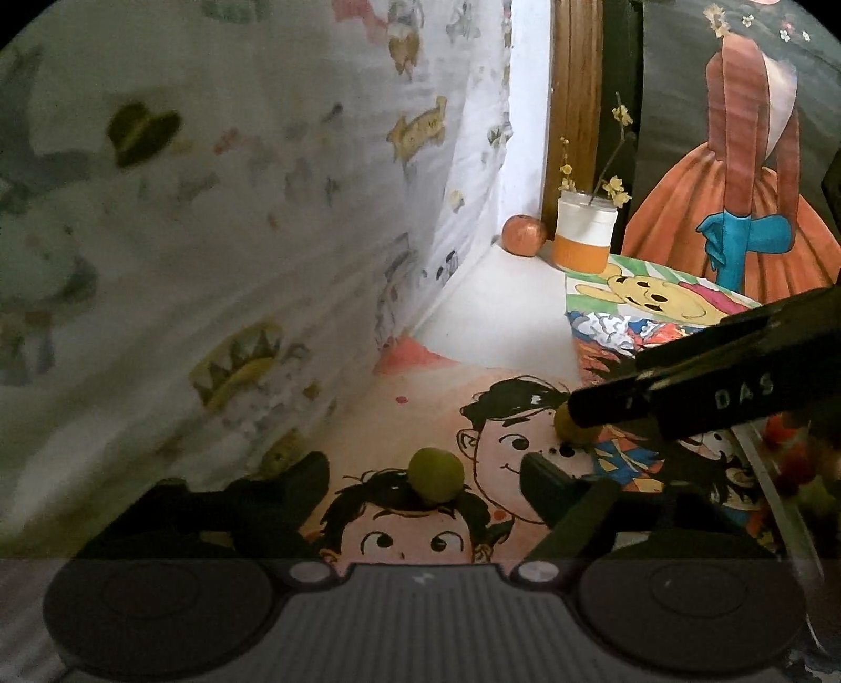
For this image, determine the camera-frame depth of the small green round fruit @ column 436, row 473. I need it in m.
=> 0.173
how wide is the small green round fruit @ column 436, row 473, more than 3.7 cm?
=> no
